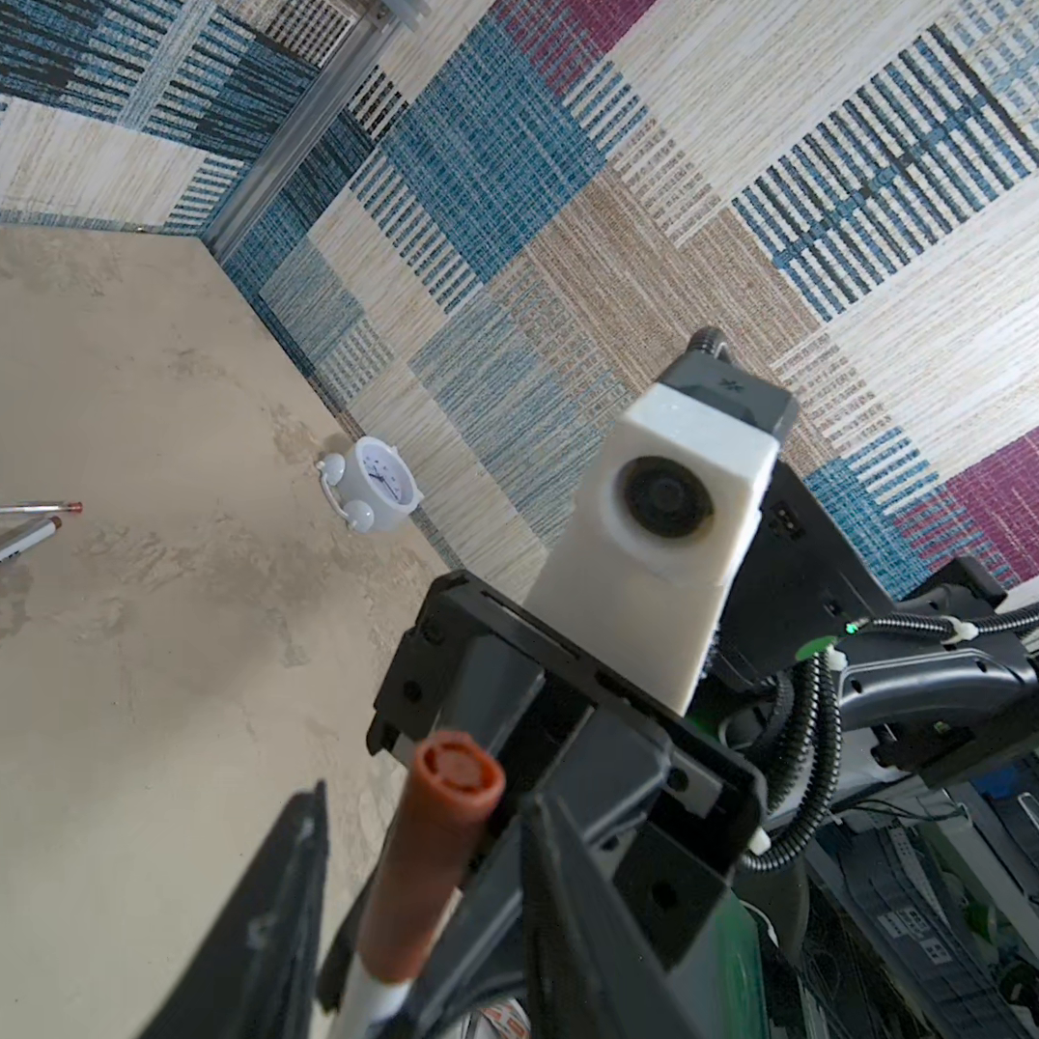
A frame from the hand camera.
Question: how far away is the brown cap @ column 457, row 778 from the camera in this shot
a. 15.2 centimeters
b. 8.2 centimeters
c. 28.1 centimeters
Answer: b

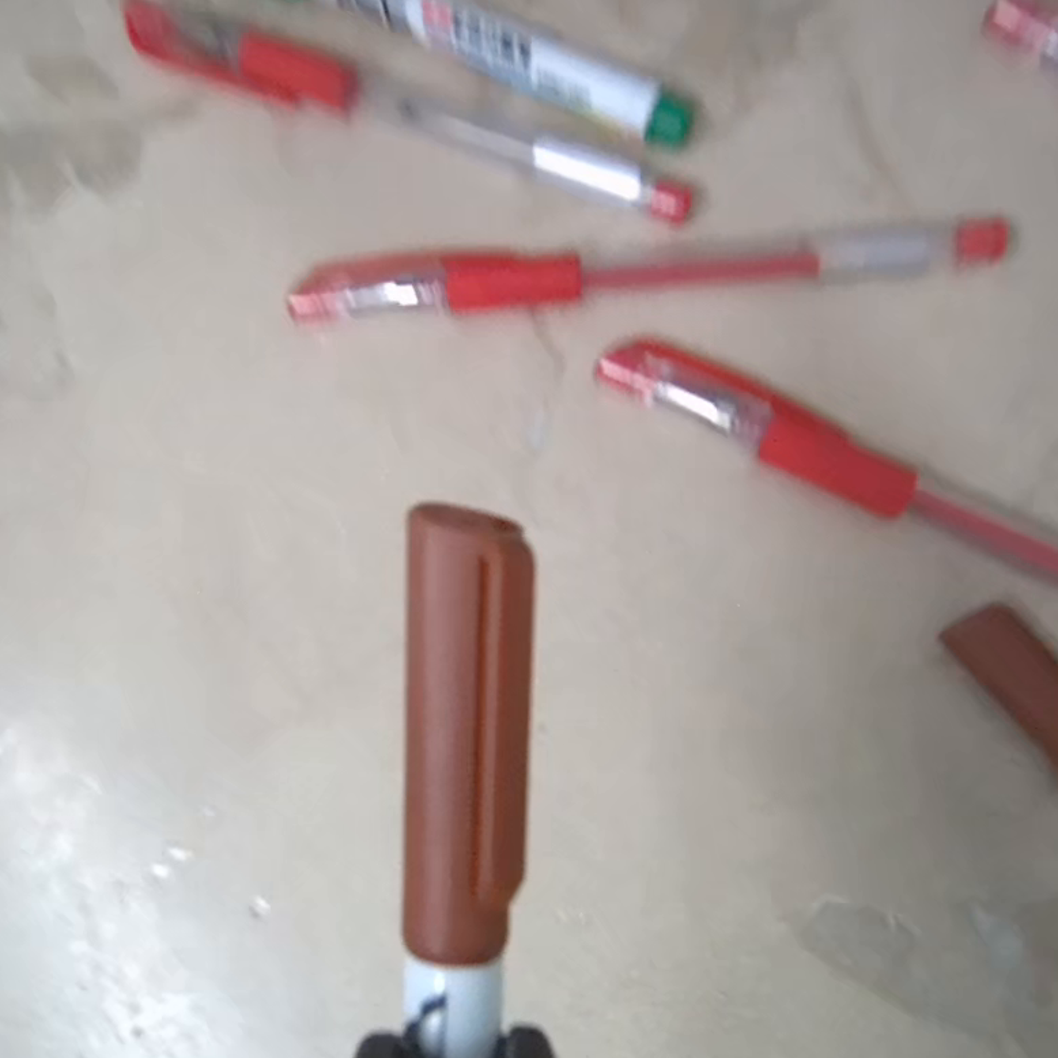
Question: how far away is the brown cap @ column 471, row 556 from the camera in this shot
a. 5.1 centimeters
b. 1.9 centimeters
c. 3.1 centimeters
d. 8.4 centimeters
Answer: d

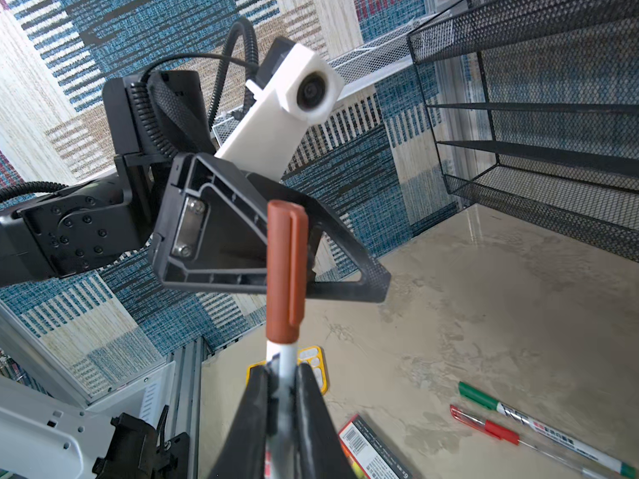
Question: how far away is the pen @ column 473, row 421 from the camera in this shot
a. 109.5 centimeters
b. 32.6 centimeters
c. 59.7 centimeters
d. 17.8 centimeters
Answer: b

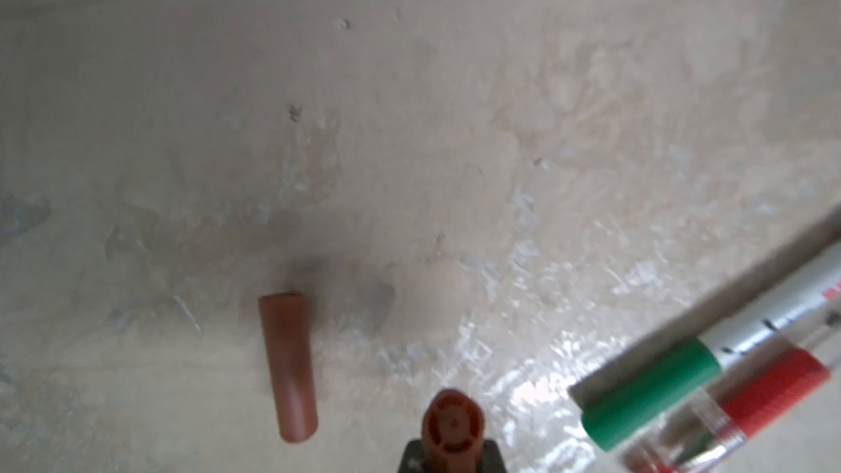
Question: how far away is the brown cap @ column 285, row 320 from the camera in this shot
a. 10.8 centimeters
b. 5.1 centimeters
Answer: a

